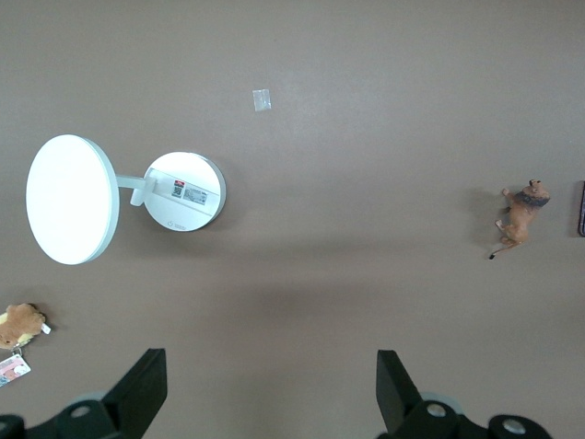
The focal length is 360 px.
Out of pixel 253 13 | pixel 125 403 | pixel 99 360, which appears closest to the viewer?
pixel 125 403

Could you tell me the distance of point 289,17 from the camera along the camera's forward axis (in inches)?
20.42

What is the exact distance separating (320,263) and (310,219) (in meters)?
0.073

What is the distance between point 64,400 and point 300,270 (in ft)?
1.567

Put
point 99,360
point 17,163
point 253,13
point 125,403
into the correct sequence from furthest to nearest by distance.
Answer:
1. point 99,360
2. point 17,163
3. point 253,13
4. point 125,403

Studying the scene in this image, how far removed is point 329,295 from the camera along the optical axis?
0.579m

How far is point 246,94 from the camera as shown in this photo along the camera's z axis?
1.760 feet

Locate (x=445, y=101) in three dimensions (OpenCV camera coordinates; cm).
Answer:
(22.8, -17.6, 53.0)

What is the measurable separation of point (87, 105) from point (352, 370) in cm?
59.8

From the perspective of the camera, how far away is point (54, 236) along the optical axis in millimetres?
330

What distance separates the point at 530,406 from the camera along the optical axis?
598 mm

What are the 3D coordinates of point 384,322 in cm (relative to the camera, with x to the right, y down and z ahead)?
(15.1, 17.0, 58.3)

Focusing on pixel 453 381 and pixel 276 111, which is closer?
pixel 276 111

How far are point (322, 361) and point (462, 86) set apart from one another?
0.486m

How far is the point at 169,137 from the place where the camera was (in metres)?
0.549

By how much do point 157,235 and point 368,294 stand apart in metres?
0.353

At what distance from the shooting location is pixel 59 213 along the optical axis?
12.83 inches

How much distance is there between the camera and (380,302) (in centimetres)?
57.8

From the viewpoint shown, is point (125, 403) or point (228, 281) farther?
point (228, 281)

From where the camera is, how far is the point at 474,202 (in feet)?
1.811

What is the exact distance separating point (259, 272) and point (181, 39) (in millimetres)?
373

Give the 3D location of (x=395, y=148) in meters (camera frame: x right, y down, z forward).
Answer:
(0.157, -0.108, 0.543)
